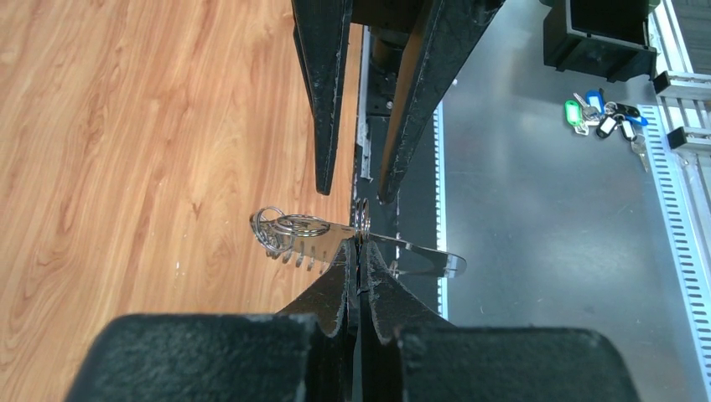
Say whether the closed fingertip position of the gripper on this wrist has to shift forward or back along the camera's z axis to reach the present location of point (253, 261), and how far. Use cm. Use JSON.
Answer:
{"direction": "forward", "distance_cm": 31.2}

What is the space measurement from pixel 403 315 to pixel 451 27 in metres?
0.085

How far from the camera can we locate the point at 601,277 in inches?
19.58

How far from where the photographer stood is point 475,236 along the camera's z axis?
0.499 meters

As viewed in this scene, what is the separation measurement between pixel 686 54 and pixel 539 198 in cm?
44.8

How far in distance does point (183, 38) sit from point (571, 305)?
2.271 feet

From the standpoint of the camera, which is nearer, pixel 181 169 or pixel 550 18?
pixel 181 169

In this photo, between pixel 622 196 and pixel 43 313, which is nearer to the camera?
pixel 43 313

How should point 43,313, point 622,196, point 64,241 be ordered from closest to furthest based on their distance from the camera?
point 43,313 → point 64,241 → point 622,196

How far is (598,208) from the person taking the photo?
53.3cm

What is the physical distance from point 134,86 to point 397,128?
1.800ft

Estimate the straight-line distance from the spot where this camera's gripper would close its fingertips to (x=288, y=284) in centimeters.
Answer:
33.1

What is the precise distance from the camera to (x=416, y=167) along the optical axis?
20.70 inches

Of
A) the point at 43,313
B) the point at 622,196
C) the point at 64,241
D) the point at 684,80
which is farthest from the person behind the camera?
the point at 684,80

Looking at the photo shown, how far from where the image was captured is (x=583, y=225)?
1.709 ft

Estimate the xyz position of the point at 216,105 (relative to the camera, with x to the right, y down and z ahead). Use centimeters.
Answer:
(-21.4, -14.5, 53.1)

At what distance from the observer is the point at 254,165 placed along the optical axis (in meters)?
0.506

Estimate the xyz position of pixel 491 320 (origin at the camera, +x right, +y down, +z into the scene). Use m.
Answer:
(0.166, 0.149, 0.463)

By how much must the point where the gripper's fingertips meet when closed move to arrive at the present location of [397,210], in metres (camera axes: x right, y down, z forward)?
(0.049, -0.009, 0.351)

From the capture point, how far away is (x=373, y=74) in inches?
22.41

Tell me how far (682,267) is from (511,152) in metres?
0.291

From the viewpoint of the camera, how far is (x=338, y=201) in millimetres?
500

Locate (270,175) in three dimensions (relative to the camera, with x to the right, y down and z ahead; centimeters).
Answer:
(-12.7, -4.0, 50.3)

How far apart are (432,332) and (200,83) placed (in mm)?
598

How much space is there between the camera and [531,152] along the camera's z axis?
554mm

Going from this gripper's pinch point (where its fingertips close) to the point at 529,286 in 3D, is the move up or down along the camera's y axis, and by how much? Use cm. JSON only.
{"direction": "down", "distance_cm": 9.2}

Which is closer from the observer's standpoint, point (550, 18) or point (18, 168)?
point (18, 168)
